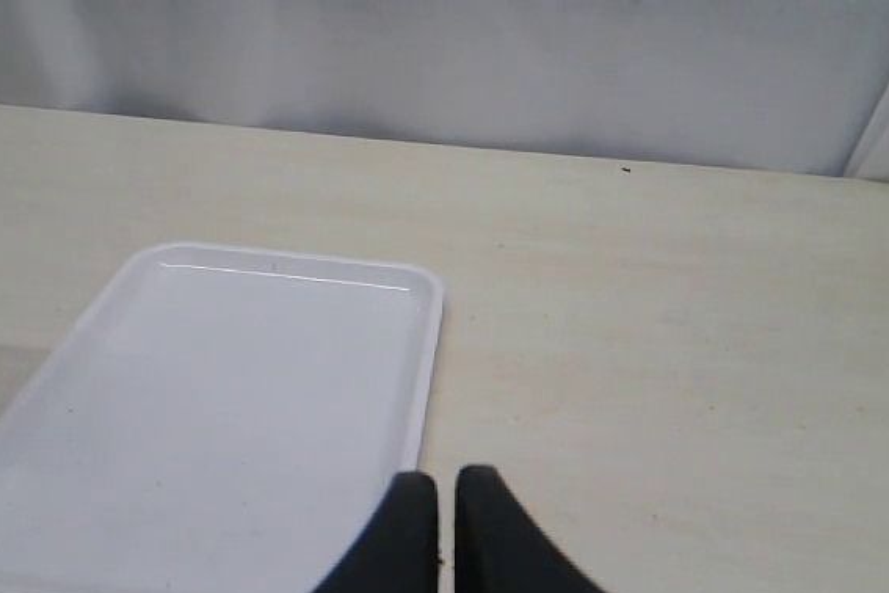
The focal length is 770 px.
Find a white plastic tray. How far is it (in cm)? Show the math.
Location: (220, 424)
Opposite edges: (8, 410), (416, 462)
Apparent size = √((416 − 8)² + (462 − 410)²) = 411 px
True size ≈ 20.7 cm
Distance = focal length × true size / apparent size = 770 × 20.7 / 411 = 38.8 cm
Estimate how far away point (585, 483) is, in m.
0.38
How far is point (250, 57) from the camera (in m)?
0.68
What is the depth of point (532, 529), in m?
0.09
